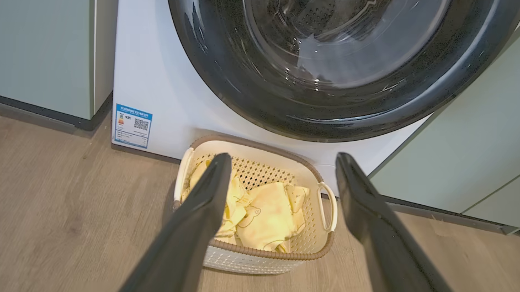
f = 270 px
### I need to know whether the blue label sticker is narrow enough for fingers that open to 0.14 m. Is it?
Yes.

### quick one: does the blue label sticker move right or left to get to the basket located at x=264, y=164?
Right.

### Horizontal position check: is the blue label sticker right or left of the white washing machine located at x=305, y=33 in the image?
Left.

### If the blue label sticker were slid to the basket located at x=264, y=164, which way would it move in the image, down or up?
Down.

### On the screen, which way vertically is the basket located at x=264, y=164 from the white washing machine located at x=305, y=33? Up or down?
Down.

